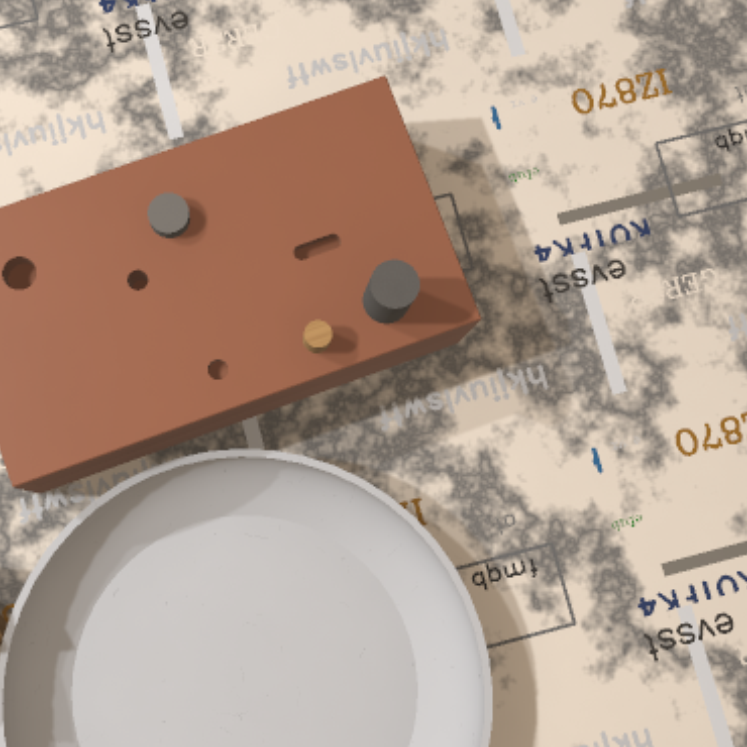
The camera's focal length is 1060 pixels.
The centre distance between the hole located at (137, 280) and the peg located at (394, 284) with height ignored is 0.10 meters.
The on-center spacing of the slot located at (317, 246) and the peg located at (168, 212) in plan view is 0.06 meters.
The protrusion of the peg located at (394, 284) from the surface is 0.03 meters.
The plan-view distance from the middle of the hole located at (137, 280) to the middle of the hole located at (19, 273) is 0.05 meters.
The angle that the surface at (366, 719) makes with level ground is 0°.
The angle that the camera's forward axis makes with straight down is 11°.
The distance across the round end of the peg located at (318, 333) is 0.01 meters.
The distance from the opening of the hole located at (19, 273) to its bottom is 0.01 meters.
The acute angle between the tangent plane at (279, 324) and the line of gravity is 90°.
